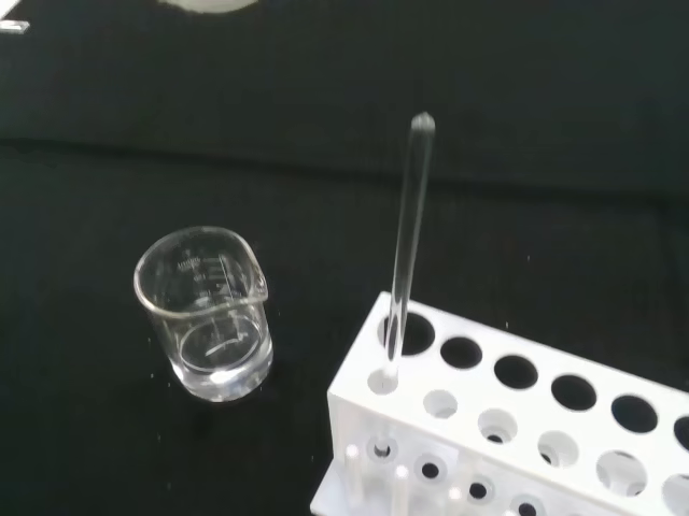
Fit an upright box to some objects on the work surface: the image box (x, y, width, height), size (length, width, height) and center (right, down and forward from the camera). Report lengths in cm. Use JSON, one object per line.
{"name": "glass beaker", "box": [133, 227, 139, 175], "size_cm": [6.7, 6.5, 9.8], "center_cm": [-8.1, 3.8, 40.4]}

